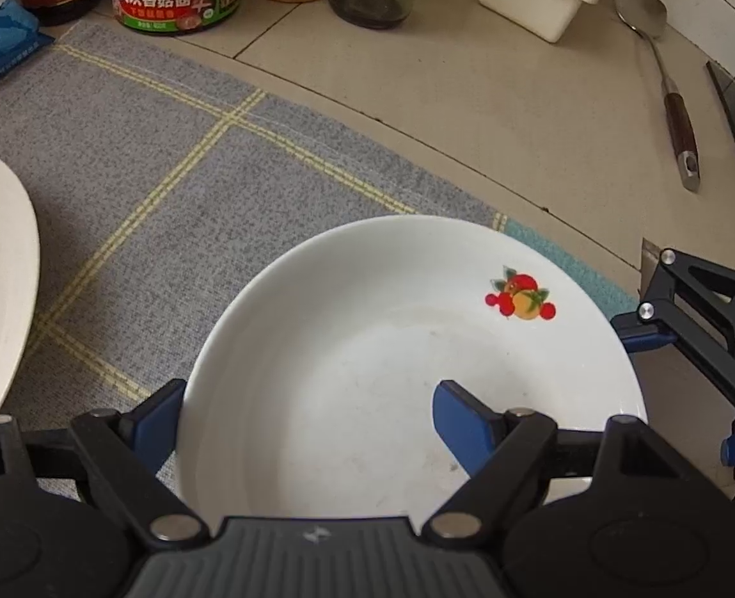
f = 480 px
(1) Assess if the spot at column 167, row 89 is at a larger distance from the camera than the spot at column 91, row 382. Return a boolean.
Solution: true
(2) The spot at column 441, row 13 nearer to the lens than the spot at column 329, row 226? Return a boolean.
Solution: false
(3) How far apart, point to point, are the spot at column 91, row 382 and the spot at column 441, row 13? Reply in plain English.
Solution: In the real scene, the spot at column 91, row 382 and the spot at column 441, row 13 are separated by 0.377 m, point to point.
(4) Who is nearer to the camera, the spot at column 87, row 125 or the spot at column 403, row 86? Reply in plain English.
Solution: For the spot at column 87, row 125 versus the spot at column 403, row 86, closer to the camera is the spot at column 87, row 125.
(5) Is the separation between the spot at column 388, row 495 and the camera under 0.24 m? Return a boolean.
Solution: true
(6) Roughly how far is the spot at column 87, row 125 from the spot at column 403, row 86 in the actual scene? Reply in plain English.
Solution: The spot at column 403, row 86 lies at a distance from the spot at column 87, row 125 of about 0.199 m.
